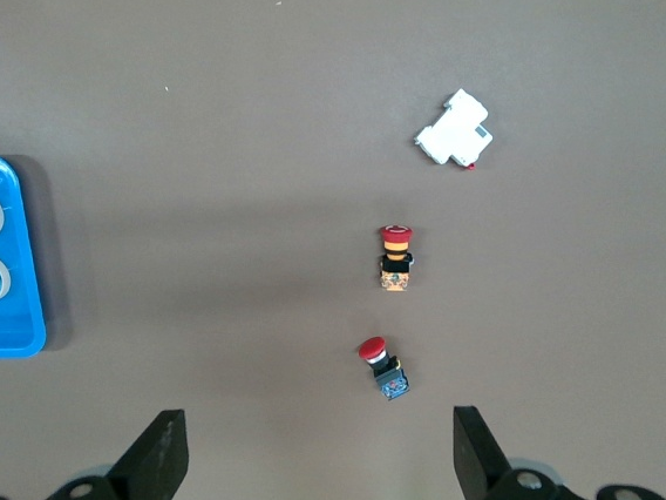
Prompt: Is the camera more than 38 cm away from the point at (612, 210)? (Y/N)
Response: Y.

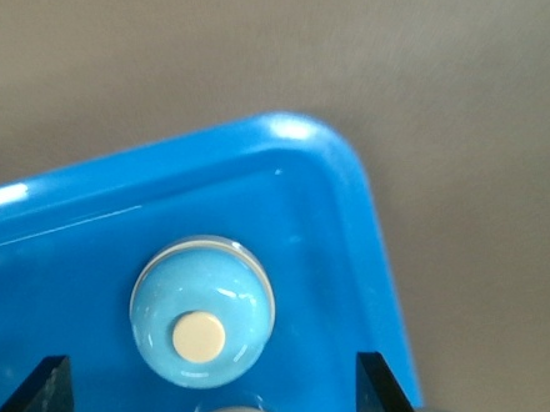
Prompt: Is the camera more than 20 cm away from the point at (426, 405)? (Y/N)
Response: Y.

